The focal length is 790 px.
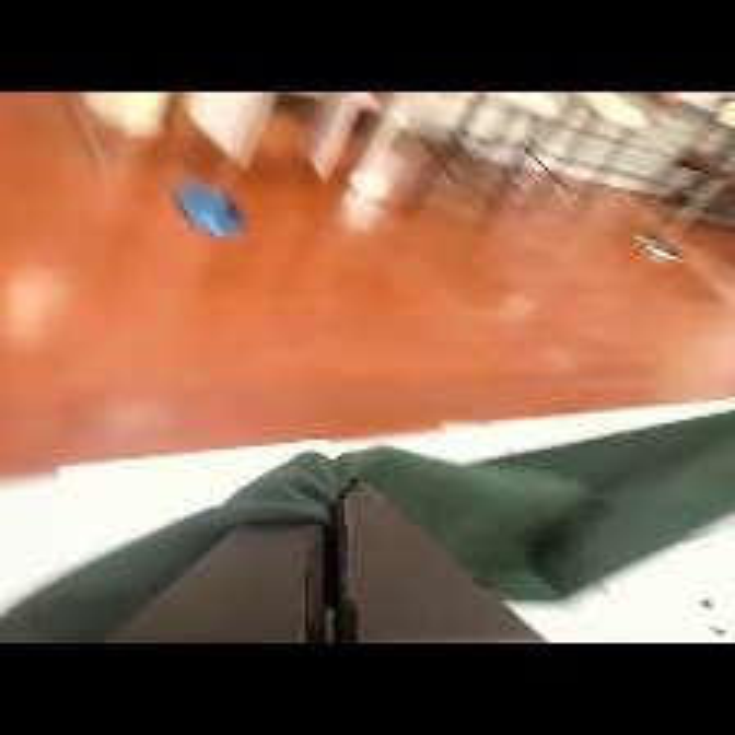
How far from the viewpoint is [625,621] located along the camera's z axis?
38.87 inches

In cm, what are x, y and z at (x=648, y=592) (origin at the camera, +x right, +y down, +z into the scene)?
(40.6, 28.2, 104.6)

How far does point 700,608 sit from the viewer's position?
107.3 centimetres

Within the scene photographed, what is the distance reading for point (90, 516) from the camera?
0.786m

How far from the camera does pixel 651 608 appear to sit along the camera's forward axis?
1.026 meters

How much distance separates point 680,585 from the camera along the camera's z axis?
108.8cm

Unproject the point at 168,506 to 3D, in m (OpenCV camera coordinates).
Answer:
(-0.185, 0.135, 0.840)

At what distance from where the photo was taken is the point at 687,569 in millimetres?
1122

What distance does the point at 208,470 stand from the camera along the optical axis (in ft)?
2.954

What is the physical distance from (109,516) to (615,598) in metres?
0.638

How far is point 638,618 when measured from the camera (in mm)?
1001

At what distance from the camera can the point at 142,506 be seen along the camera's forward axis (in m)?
0.827

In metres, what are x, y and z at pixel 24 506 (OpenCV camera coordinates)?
(-0.308, 0.123, 0.762)
